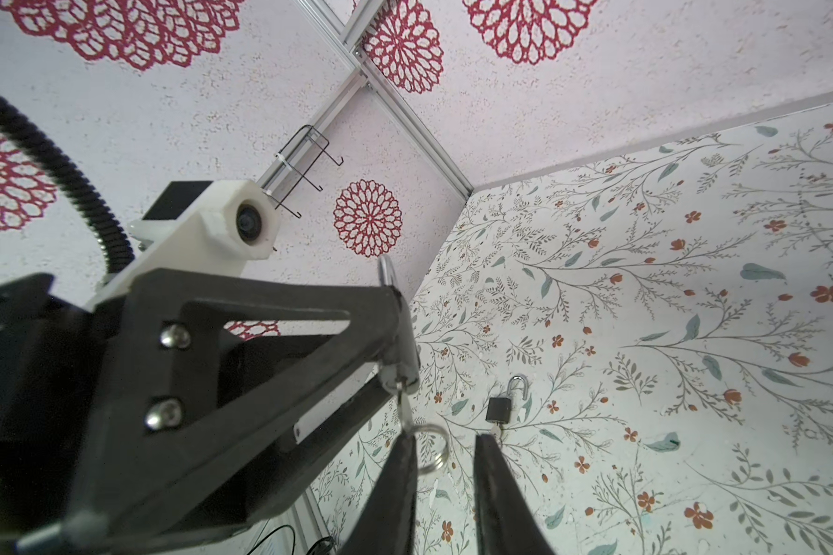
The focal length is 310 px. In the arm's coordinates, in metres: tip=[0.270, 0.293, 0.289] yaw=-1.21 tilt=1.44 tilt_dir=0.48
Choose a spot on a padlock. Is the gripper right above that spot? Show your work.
Padlock: at (500, 404)
Where the gripper would land: below the image
Error right in the image ≈ -0.128 m
Error up in the image ≈ 0.181 m
Image right, in the arm's axes = (cos(yaw), sin(yaw)) = (cos(-1.21), sin(-1.21)) = (0.353, -0.936)
Image up, in the arm's axes = (-sin(yaw), cos(yaw)) = (0.936, 0.353)
Move = error right × image right + error up × image up = -0.128 × (0.353, -0.936) + 0.181 × (0.936, 0.353) = (0.124, 0.184) m
Goal = tip + move = (0.270, 0.293) + (0.124, 0.184) = (0.394, 0.477) m
Distance to move = √(0.124² + 0.184²) = 0.222 m
Lined up (within 0.02 m)? 0.222 ≥ 0.02, so no
